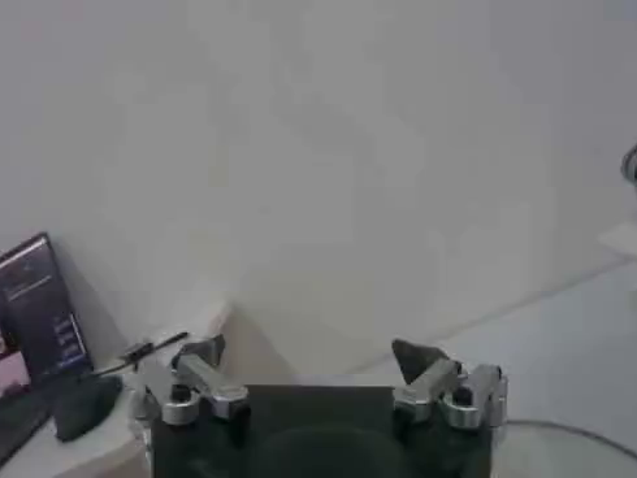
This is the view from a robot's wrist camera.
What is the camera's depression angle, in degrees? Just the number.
12
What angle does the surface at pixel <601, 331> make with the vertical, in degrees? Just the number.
90
